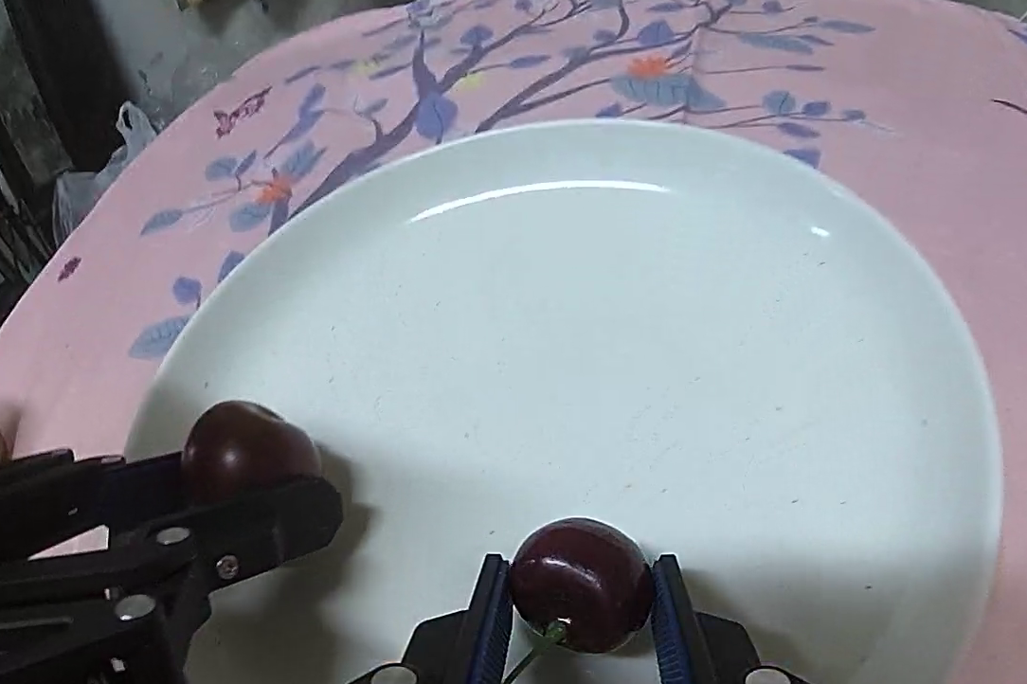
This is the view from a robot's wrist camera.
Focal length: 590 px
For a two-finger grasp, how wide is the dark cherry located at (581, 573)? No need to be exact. It measures about 3 cm.
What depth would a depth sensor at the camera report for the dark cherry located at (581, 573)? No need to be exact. 11 cm from the camera.
